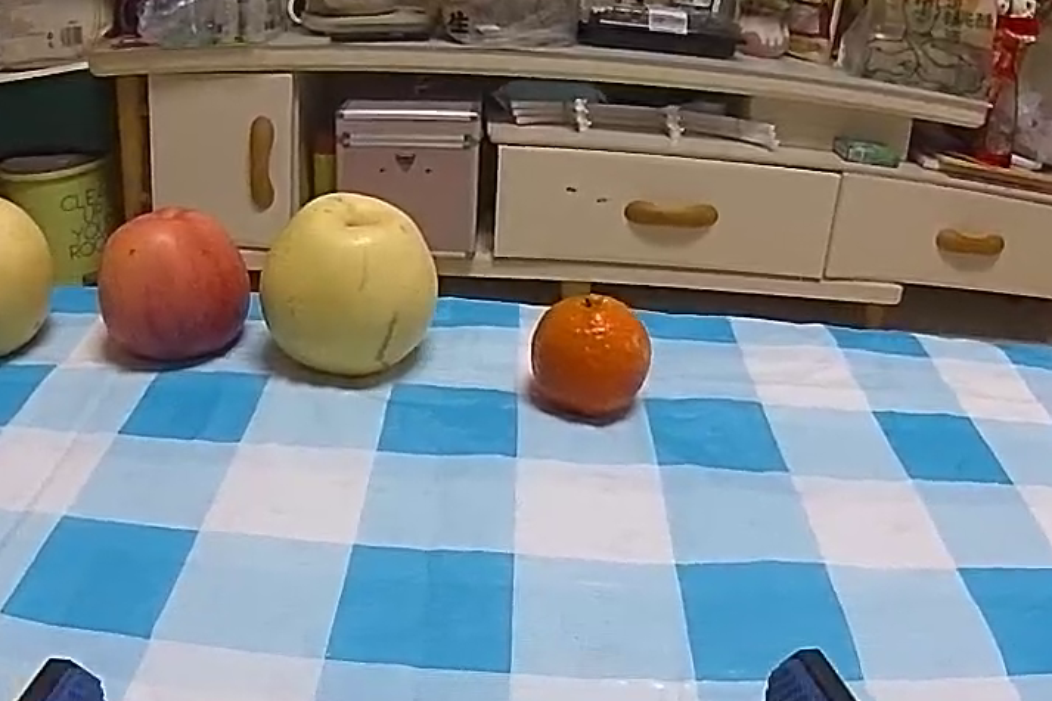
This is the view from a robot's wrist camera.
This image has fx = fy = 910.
Q1. If this photo were rotated 90 degrees counterclockwise, would the red apple end up nearer the bottom or top?
A1. bottom

Q2. After a 180-degree roll of the camera about its lens axis, is the red apple pictured to the right or left of the small orange at (x=587, y=356)?
A2. right

